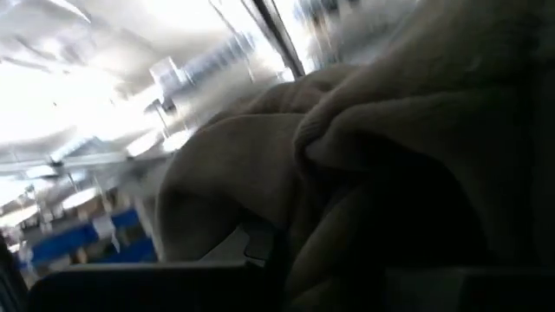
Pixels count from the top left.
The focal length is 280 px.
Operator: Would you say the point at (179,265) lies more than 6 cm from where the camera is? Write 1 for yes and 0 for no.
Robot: 0
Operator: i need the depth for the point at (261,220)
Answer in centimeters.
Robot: 8.0 cm.
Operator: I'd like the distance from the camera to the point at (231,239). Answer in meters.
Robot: 0.068 m.
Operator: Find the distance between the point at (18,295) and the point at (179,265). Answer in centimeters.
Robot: 63.8 cm.
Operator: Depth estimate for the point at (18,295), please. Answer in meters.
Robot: 0.464 m.
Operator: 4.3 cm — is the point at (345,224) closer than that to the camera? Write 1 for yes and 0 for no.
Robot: 0
